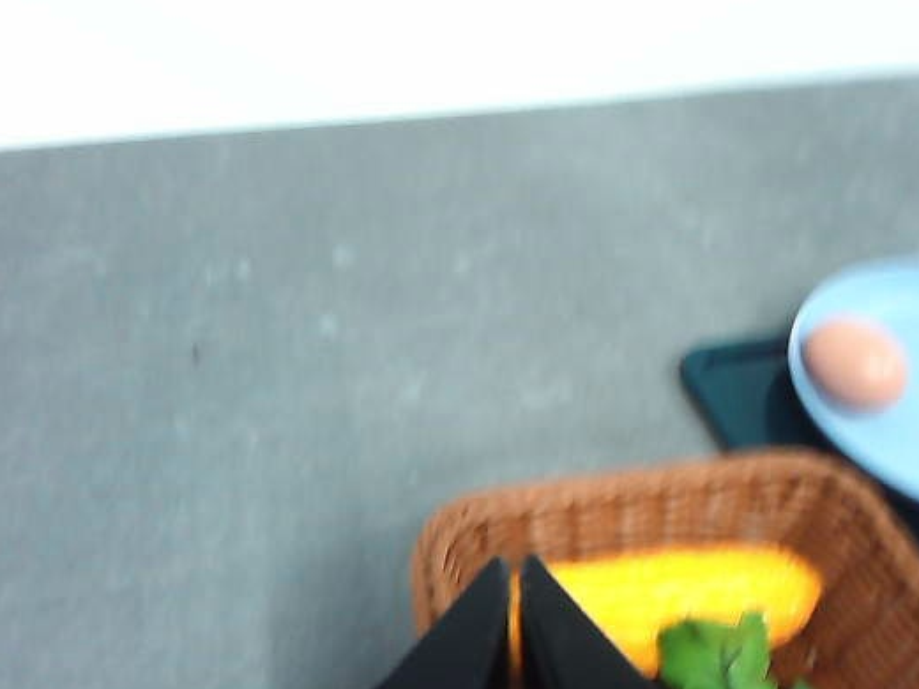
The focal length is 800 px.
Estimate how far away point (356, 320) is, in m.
0.519
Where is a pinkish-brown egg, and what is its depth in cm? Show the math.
Position in the image: (852, 357)
Opposite edges: (820, 325), (895, 400)
Size in pixels = sqrt((895 - 820)**2 + (400 - 325)**2) = 106 px
Physical size ~ 6.0 cm
Distance from the camera = focal length * physical size / size in pixels = 800 * 6.0 / 106 = 45.3 cm
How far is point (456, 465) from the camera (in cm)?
43.3
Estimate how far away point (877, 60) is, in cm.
82.4
